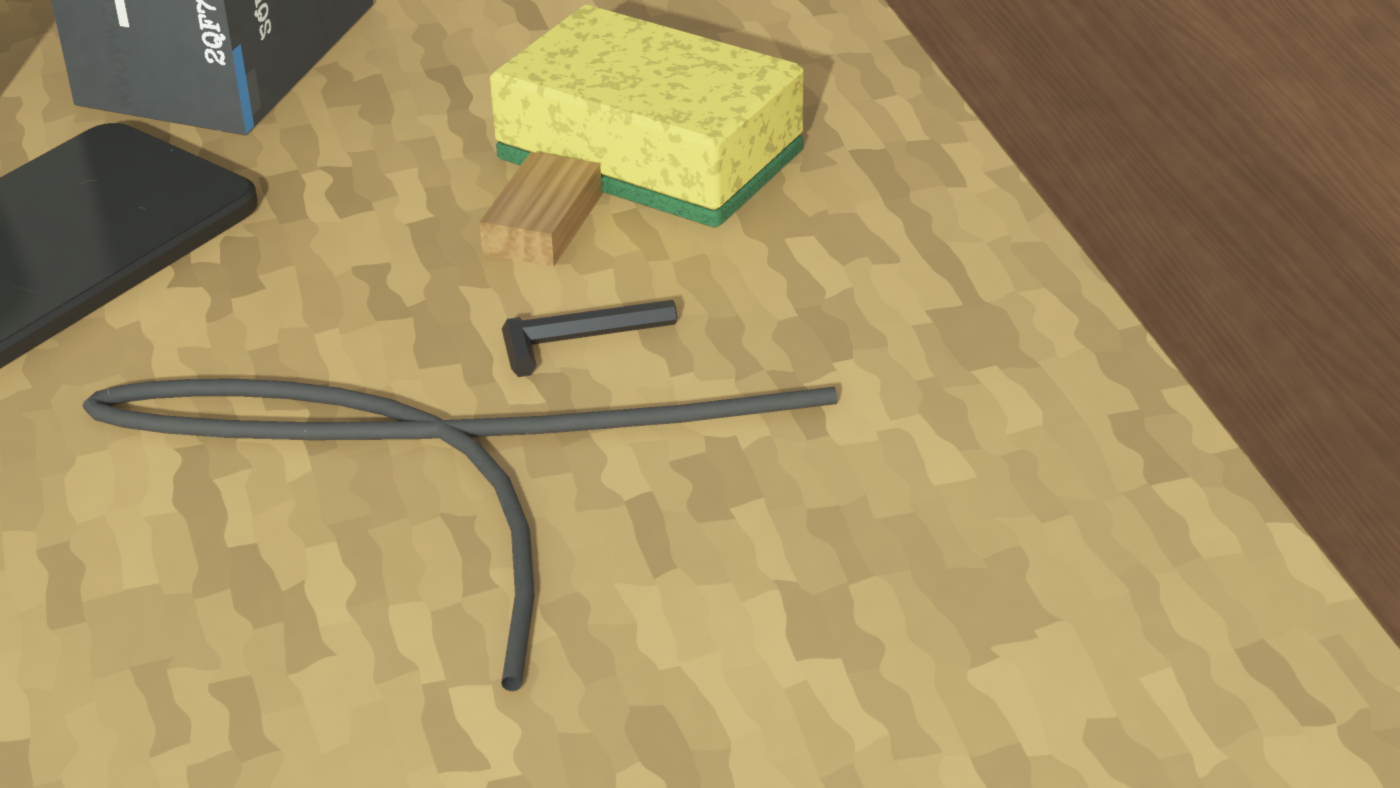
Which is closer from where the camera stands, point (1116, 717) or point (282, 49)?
point (1116, 717)

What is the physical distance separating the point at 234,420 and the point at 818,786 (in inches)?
8.17

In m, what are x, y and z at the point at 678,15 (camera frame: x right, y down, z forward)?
(-0.008, -0.137, 0.830)

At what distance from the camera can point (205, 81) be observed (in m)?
0.761

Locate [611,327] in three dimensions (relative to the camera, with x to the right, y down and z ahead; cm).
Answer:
(-2.6, -1.9, 67.2)

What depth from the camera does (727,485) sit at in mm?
619

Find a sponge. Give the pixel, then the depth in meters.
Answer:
[652,112], 0.713 meters

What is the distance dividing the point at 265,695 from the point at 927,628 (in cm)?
16.4

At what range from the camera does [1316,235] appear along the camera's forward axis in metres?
2.201

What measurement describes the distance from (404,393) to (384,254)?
0.072 m

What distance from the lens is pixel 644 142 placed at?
71.4 cm

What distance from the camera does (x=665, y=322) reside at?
2.217 feet

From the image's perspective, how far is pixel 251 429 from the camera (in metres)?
0.637

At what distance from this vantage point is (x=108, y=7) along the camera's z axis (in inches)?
29.77

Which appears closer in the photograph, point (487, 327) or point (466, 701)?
point (466, 701)

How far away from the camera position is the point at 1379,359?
2.043 metres

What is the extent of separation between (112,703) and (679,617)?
141 mm

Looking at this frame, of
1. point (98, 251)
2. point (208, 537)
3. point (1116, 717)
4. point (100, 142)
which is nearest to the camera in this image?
point (1116, 717)
